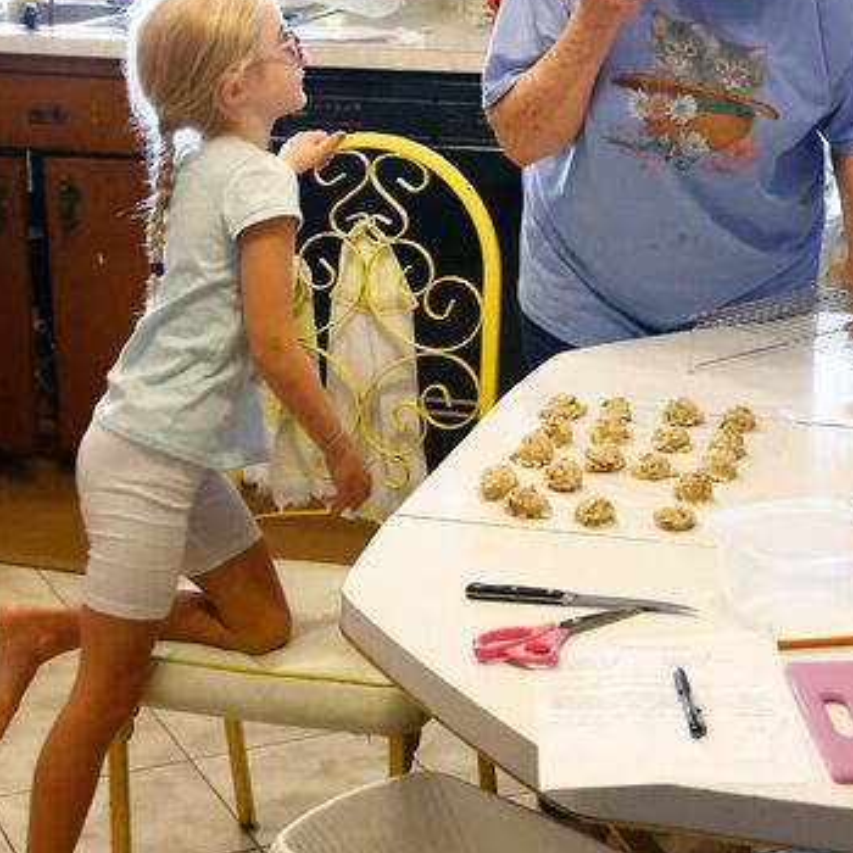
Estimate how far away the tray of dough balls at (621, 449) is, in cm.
193.6
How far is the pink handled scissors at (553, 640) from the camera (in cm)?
154.8
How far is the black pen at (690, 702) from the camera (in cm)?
145.1
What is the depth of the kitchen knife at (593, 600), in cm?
164.4
